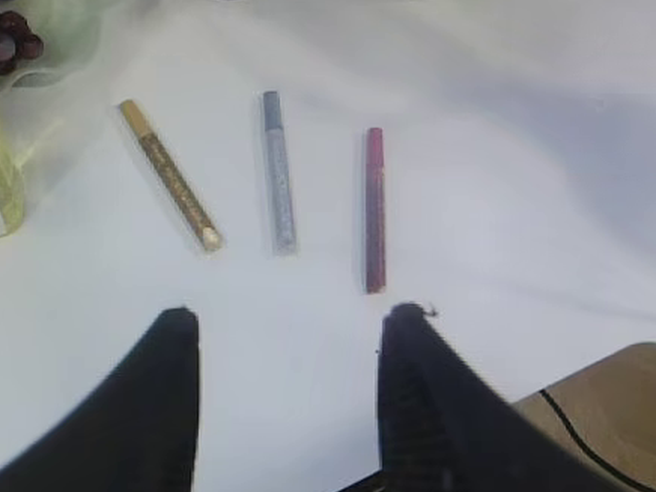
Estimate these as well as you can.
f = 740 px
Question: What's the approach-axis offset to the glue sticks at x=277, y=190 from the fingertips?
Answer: 0.398 m or so.

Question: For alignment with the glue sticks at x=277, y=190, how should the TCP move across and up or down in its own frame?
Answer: Go 0.004 m to the left and 0.140 m down.

